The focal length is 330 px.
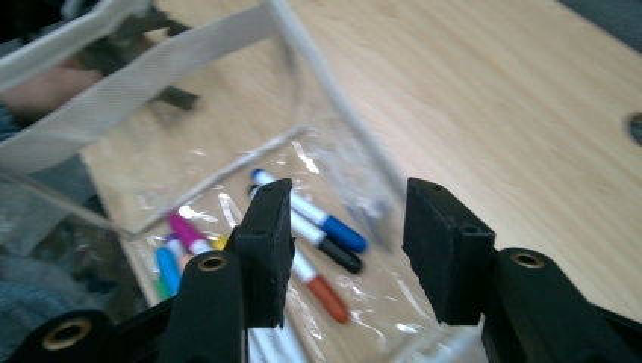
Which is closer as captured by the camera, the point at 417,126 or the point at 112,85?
the point at 112,85

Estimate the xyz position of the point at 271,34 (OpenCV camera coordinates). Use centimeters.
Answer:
(-3.4, -10.2, 22.7)

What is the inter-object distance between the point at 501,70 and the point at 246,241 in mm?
419

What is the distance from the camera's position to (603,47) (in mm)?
396

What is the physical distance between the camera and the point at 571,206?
320 millimetres

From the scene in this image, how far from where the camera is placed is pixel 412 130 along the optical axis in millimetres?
361

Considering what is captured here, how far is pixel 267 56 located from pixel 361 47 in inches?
4.67

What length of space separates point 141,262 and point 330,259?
0.181m

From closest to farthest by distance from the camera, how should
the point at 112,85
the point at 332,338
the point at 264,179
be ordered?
the point at 112,85, the point at 332,338, the point at 264,179

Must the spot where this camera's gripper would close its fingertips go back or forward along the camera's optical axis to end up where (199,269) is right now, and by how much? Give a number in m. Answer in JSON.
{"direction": "back", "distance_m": 0.046}

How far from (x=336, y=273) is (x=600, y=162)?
0.295 m

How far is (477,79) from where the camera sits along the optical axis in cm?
38.6

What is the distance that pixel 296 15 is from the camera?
1.442 ft

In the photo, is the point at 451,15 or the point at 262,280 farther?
the point at 451,15

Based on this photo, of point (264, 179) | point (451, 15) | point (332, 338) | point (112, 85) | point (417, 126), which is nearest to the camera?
point (112, 85)

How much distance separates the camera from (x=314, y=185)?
340 millimetres

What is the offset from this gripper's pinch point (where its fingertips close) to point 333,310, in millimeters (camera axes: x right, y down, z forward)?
(3, 104, 168)

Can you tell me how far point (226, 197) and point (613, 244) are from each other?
37.4 cm

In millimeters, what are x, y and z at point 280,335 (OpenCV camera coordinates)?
(-33, 127, 271)

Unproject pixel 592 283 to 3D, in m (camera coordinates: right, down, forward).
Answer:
(0.243, 0.091, 0.291)

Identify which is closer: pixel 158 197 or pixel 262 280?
pixel 262 280

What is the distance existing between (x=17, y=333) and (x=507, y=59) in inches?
23.32

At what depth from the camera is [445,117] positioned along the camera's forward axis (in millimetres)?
366

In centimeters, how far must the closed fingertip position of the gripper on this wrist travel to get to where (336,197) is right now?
22.2

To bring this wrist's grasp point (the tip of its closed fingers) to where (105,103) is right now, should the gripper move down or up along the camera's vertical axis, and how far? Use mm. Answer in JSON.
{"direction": "up", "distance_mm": 54}

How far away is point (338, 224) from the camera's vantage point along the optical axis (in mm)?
305

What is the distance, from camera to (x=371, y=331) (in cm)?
28.3
